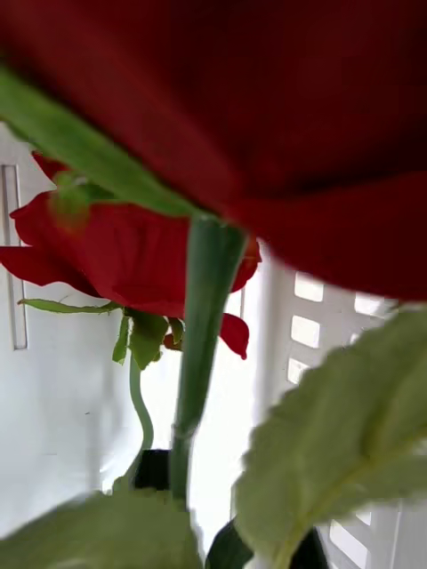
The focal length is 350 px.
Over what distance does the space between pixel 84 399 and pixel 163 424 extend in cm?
4.6

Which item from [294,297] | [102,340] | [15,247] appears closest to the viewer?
[15,247]

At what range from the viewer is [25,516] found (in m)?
0.158

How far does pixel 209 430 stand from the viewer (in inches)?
7.87

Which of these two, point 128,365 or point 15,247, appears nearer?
point 15,247

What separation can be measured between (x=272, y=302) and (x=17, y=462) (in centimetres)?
14.8

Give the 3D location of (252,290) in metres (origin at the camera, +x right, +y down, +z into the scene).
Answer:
(0.024, 0.003, 0.197)

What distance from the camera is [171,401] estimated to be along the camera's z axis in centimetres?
18.6

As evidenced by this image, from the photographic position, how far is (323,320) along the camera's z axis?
0.186 m

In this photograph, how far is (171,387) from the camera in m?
0.184

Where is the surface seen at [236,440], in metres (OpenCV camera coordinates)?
(0.016, 0.093, 0.210)

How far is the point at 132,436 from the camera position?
17.7 cm

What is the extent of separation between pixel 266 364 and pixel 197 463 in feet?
0.229

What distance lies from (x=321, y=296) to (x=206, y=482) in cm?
12.7

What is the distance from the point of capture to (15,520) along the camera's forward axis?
156mm

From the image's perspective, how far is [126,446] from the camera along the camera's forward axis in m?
0.176

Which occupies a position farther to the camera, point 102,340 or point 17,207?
point 102,340

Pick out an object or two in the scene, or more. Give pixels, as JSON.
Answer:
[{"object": "rose stem", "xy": [200, 356]}]
